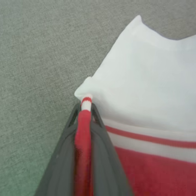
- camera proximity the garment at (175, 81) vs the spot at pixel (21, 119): the spot at pixel (21, 119)
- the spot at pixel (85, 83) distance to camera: 10.9 centimetres
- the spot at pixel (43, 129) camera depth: 9.3 centimetres
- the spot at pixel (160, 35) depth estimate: 14.0 centimetres
